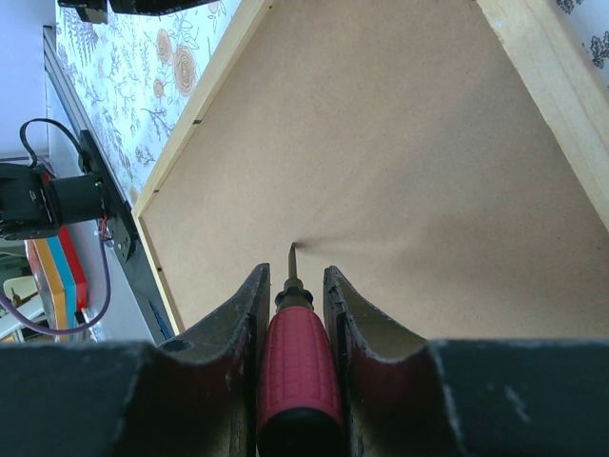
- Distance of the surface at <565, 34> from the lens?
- Its depth is about 0.116 m.
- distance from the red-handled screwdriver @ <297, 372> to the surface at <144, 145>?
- My estimate is 0.377 m.
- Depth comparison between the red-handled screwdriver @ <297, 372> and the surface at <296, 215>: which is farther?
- I'd go with the surface at <296, 215>.
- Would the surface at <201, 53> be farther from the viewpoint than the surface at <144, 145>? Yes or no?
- No
